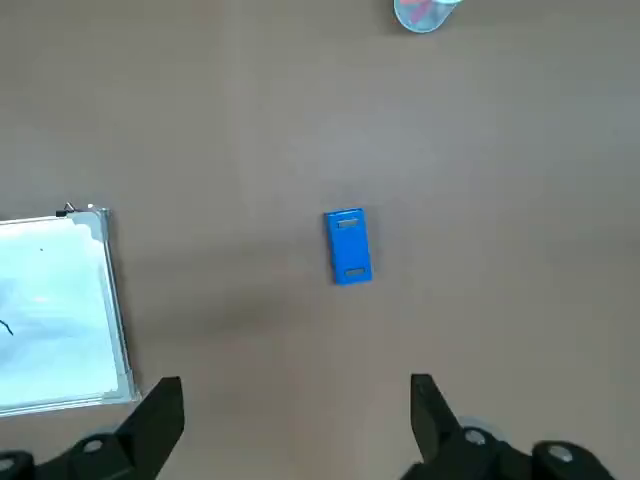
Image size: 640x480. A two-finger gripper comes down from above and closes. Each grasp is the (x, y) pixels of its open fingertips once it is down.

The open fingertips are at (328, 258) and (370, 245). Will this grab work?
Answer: Yes

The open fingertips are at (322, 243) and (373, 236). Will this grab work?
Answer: Yes

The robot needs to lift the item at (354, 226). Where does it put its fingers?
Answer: [[324, 249], [372, 242]]

